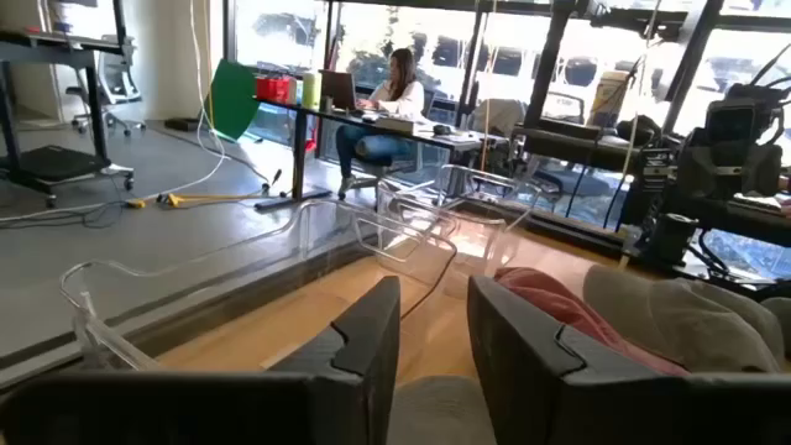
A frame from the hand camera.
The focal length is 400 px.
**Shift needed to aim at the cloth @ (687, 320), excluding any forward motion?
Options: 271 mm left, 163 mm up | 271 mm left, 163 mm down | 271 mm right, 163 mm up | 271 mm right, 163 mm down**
271 mm right, 163 mm down

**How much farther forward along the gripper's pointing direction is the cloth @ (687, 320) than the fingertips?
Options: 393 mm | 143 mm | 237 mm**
237 mm

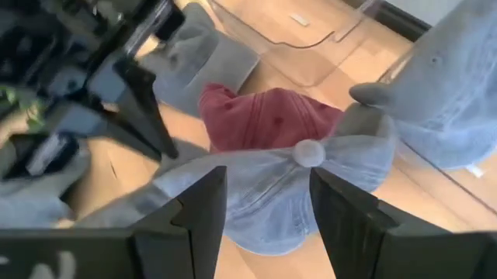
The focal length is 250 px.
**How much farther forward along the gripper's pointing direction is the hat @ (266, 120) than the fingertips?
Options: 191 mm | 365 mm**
191 mm

